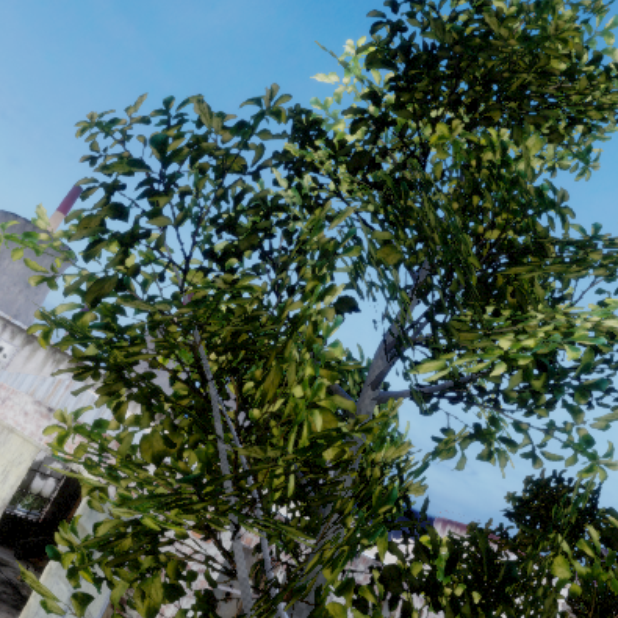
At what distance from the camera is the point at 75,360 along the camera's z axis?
87.9 inches

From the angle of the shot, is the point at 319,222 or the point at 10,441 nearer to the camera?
the point at 319,222

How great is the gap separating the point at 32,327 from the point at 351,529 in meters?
2.25

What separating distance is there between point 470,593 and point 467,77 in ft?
13.2

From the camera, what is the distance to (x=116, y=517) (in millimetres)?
3376

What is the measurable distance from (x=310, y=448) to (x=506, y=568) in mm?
1726

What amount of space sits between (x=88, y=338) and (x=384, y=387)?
215 inches

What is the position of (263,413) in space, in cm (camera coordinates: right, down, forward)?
(-33, 73, 354)

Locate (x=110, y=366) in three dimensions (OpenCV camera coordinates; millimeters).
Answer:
(-985, 281, 2406)

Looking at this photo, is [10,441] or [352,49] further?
[10,441]

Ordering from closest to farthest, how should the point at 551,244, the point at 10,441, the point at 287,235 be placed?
the point at 551,244, the point at 287,235, the point at 10,441

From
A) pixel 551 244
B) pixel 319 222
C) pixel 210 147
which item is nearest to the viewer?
pixel 210 147

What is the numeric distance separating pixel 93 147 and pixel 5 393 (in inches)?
574

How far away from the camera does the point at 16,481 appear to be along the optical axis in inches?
478

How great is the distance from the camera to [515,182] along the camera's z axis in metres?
3.57

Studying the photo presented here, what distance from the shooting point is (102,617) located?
8.77 m

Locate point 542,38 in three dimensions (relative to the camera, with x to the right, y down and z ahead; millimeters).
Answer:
(1785, -2100, 3964)

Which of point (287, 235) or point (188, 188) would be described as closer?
point (188, 188)

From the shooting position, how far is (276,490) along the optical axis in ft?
8.77

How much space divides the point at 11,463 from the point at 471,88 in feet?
44.9

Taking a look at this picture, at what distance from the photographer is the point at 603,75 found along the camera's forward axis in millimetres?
4814

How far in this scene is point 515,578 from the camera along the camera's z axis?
3.10 metres

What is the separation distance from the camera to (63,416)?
343 cm
